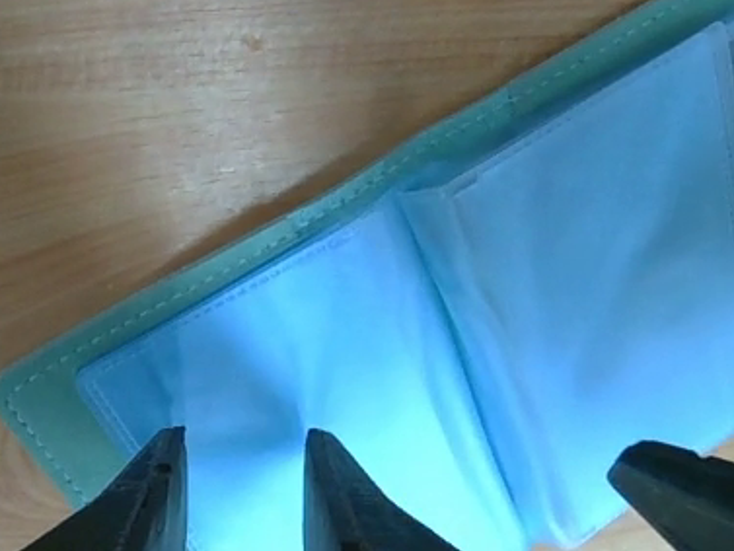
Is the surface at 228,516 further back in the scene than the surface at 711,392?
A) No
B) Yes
A
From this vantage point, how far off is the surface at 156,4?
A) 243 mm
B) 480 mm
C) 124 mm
C
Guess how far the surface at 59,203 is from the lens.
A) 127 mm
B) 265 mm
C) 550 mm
A
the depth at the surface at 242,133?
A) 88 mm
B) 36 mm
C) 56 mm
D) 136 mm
D
